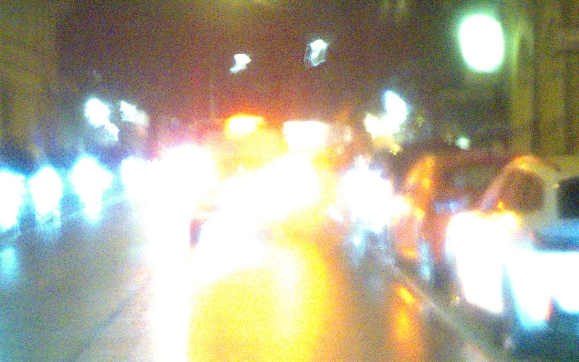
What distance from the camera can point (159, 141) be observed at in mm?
78381

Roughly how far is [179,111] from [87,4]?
21.0ft

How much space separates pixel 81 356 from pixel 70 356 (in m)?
0.22

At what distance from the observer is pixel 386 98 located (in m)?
67.8

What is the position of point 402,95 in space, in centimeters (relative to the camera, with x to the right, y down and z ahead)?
(535, -402, 6755)

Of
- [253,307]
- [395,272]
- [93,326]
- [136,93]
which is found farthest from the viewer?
[136,93]

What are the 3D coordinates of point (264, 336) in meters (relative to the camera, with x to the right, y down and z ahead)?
(-0.21, 1.29, 11.93)

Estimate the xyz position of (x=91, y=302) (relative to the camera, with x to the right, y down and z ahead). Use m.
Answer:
(-2.08, 1.27, 14.98)

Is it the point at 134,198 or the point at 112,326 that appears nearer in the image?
the point at 112,326

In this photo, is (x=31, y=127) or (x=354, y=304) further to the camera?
(x=31, y=127)

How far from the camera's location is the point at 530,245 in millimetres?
10394

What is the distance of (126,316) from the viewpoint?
44.8 ft

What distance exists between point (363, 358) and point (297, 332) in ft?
7.01

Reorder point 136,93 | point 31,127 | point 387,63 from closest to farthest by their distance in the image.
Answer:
point 31,127 → point 387,63 → point 136,93

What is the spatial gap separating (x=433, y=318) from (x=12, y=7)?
40665mm

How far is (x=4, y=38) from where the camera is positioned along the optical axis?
49.9m

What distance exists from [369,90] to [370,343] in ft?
185

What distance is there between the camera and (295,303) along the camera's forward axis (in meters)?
14.3

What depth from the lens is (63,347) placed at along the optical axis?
1157 centimetres

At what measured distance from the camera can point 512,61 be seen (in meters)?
32.2

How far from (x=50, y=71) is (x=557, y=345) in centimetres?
5060

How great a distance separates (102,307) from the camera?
558 inches

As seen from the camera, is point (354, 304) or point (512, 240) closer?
point (512, 240)
